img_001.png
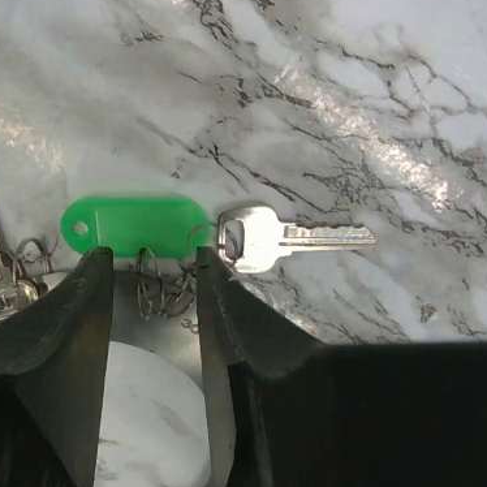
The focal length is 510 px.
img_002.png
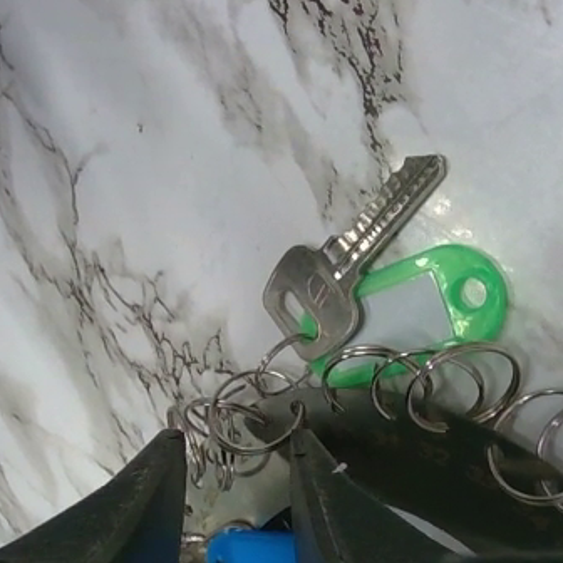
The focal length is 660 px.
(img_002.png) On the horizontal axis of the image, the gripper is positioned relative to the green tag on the left.
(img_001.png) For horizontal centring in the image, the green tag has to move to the right.
